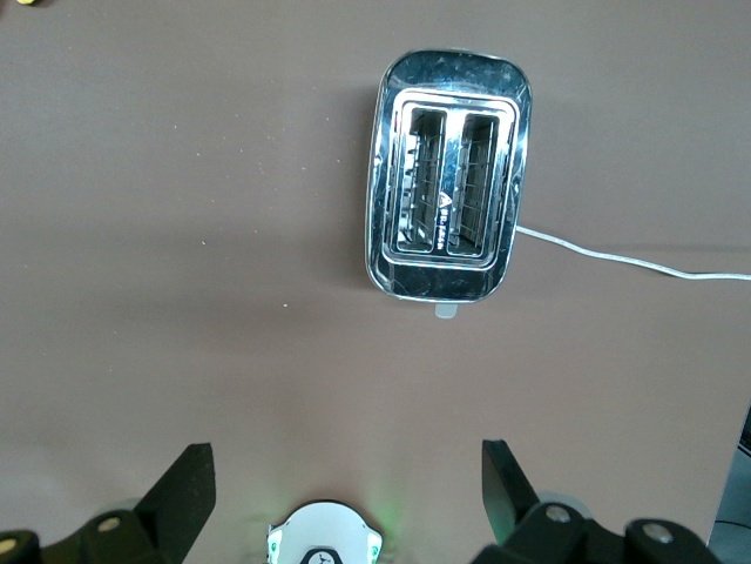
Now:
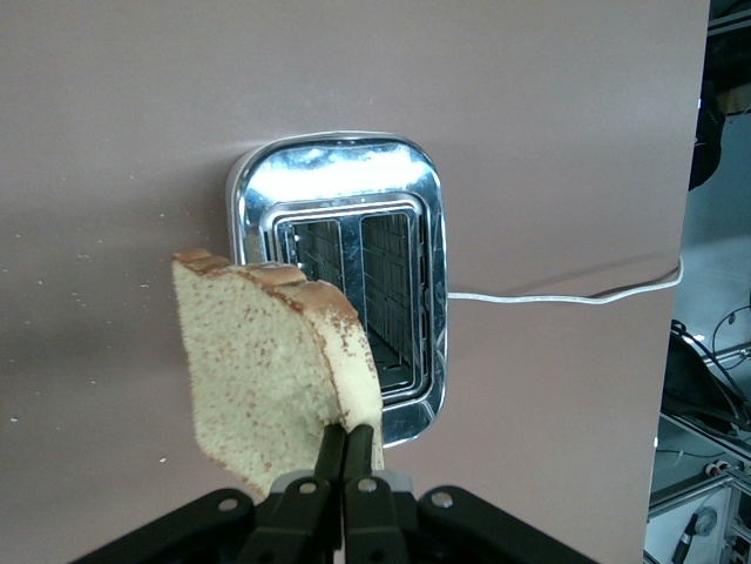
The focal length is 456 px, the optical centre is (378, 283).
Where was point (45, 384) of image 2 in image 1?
[226, 223]
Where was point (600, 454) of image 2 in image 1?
[662, 438]
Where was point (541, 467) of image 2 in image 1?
[596, 427]
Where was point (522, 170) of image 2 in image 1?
[627, 138]
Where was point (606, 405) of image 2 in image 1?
[677, 389]
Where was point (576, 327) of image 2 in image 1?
[658, 299]
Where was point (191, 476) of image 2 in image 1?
[301, 325]
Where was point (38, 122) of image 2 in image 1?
[266, 40]
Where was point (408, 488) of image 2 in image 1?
on the gripper
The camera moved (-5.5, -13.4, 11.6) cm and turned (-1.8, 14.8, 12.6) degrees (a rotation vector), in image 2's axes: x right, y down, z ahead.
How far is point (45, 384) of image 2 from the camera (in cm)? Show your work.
Same point in image 1: (226, 223)
Lens distortion: small
Without the rotation = (226, 223) rotated by (1.8, -14.8, -12.6) degrees = (66, 253)
Disparity in y = 253 − 384 = -131 px
Pixels from centre = 253 − 283 = -30 px
Depth = (focal length × move down − pixels from centre × move ahead) ÷ disparity = (456 × (-13.4) − (-30) × 11.6) ÷ (-131) = (-6110.4 − (-348)) ÷ (-131) = -5762.4 ÷ (-131) = 44.0 cm
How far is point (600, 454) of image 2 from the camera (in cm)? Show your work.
Same point in image 1: (662, 438)
Lens distortion: small
Without the rotation = (662, 438) rotated by (1.8, -14.8, -12.6) degrees = (539, 360)
Disparity in y = 360 − 454 = -94 px
Pixels from centre = 360 − 283 = 77 px
Depth = (focal length × move down − pixels from centre × move ahead) ÷ disparity = (456 × (-13.4) − 77 × 11.6) ÷ (-94) = (-6110.4 − 893.2) ÷ (-94) = -7003.6 ÷ (-94) = 74.5 cm
